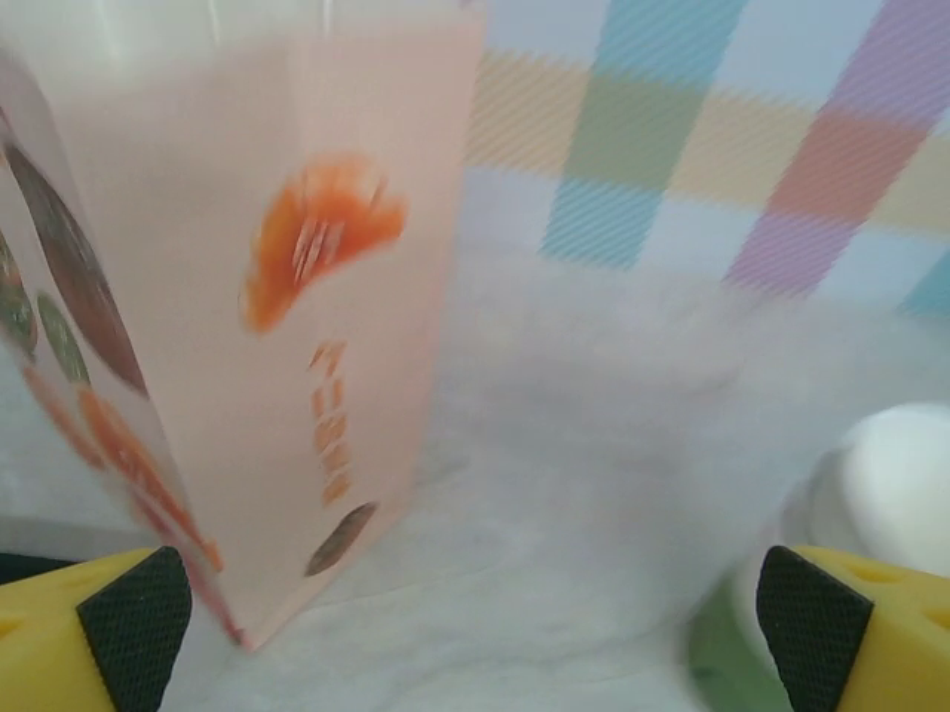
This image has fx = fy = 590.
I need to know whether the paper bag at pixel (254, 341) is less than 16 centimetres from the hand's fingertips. yes
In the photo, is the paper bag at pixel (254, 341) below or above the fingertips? above
